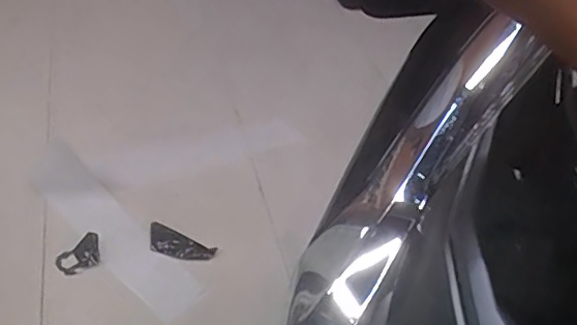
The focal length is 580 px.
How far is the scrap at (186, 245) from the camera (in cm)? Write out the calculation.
Opposite edges: (149, 227), (214, 256)
Actual size ≈ 18.9 cm
Size in the image = sqrt((214 - 149)^2 + (256 - 227)^2) = 71 px
Distance = focal length * actual size / size in the image = 580 * 18.9 / 71 = 154.4 cm
